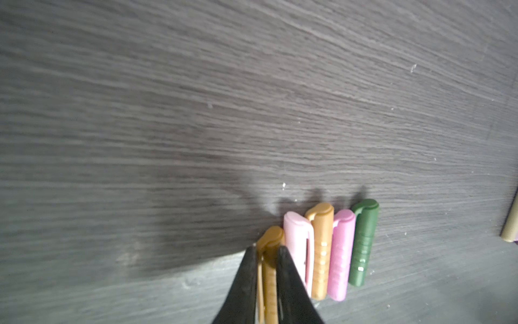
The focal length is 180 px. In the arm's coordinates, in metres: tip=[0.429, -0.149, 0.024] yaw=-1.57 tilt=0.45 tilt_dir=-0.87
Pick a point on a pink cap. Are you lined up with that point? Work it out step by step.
Pink cap: at (344, 224)
Going straight down, the gripper lands at: (264, 259)
Offset right in the picture ~ 0.053 m
Offset up in the picture ~ 0.007 m
Picture right, in the arm's axes = (cos(yaw), sin(yaw)) = (cos(-1.57), sin(-1.57)) = (0.001, -1.000)
Picture up, in the arm's axes = (-sin(yaw), cos(yaw)) = (1.000, 0.001)
Move = offset right * picture right + offset up * picture up = 0.053 * (0.001, -1.000) + 0.007 * (1.000, 0.001) = (0.007, -0.053) m
Goal = tip + move = (0.429, -0.149) + (0.007, -0.053) = (0.436, -0.202) m
Distance to move = sqrt(0.007**2 + (-0.053)**2) = 0.053 m
Lined up (within 0.02 m)? 0.053 >= 0.02, so no
